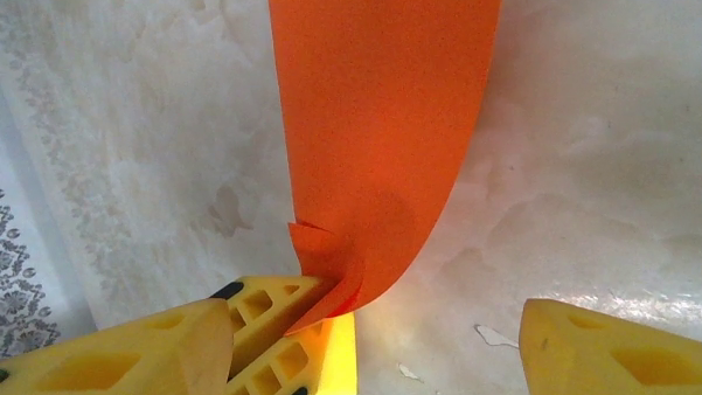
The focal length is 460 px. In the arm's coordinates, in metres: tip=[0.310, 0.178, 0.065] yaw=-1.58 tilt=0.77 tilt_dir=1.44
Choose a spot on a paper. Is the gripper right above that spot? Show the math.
Paper: at (382, 50)
Going straight down, the gripper lands at: (510, 221)
Error right in the picture ~ -0.038 m
Error up in the picture ~ 0.046 m
Picture right, in the arm's axes = (cos(yaw), sin(yaw)) = (cos(-1.58), sin(-1.58)) = (-0.009, -1.000)
Picture up, in the arm's axes = (-sin(yaw), cos(yaw)) = (1.000, -0.009)
Move = error right * picture right + error up * picture up = -0.038 * (-0.009, -1.000) + 0.046 * (1.000, -0.009) = (0.046, 0.038) m
Goal = tip + move = (0.310, 0.178) + (0.046, 0.038) = (0.356, 0.216) m
Distance to move = sqrt(0.046**2 + 0.038**2) = 0.060 m
Lined up (within 0.02 m)? 0.060 >= 0.02, so no
